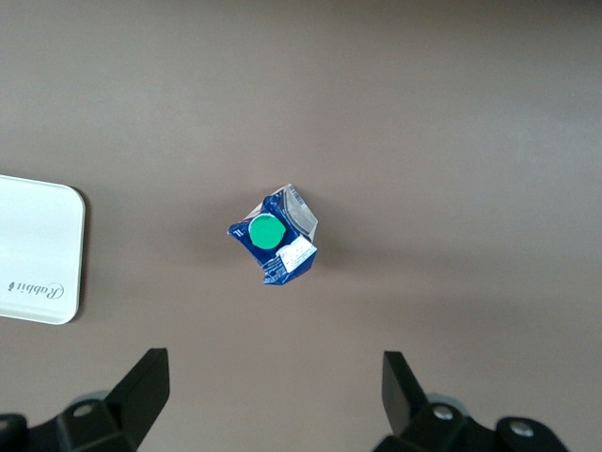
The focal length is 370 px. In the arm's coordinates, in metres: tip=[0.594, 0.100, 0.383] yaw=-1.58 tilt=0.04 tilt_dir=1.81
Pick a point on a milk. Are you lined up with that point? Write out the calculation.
Milk: at (275, 238)
Where the gripper would land: (297, 264)
Gap right in the image ≈ -0.021 m
Gap up in the image ≈ 0.025 m
Image right, in the arm's axes = (cos(yaw), sin(yaw)) = (cos(-1.58), sin(-1.58)) = (-0.009, -1.000)
Image up, in the arm's axes = (-sin(yaw), cos(yaw)) = (1.000, -0.009)
Move = gap right × image right + gap up × image up = -0.021 × (-0.009, -1.000) + 0.025 × (1.000, -0.009) = (0.025, 0.021) m
Target = tip + move = (0.594, 0.100) + (0.025, 0.021) = (0.619, 0.121) m
Distance to move = √(0.025² + 0.021²) = 0.033 m
Lined up (within 0.02 m)? 0.033 ≥ 0.02, so no
